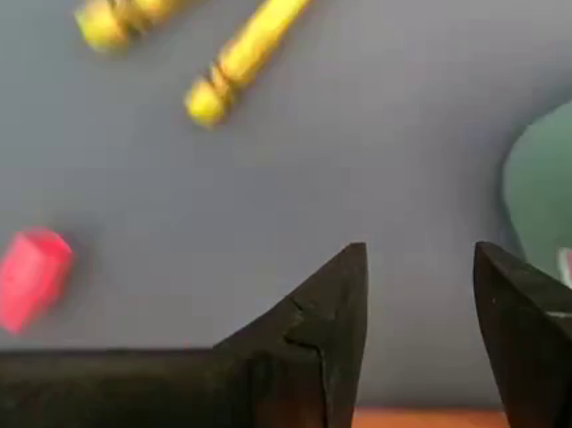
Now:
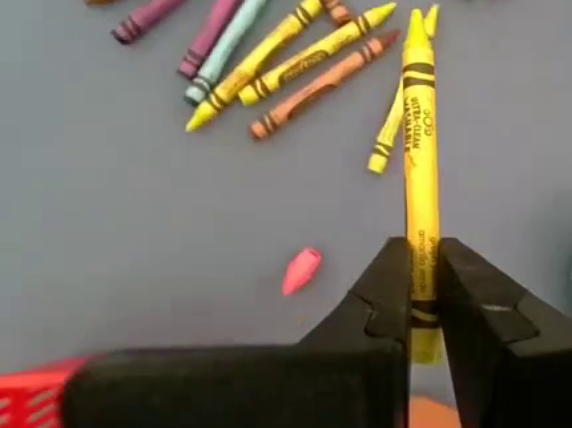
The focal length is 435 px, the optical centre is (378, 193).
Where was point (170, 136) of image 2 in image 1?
out of view
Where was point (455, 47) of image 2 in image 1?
out of view
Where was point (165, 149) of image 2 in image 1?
out of view
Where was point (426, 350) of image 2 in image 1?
moved
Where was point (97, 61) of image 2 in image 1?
out of view
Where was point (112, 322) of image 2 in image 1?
out of view
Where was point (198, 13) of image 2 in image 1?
out of view
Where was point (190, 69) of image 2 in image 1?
out of view
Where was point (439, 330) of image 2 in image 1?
on the gripper
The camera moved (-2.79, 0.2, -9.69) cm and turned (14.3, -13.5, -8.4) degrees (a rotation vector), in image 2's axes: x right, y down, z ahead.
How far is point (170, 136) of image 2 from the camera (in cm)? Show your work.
In image 1: out of view, so can't triangulate
Estimated depth ≈ 21.6 cm
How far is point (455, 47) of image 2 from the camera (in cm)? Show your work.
In image 1: out of view, so can't triangulate
Estimated depth ≈ 22.9 cm
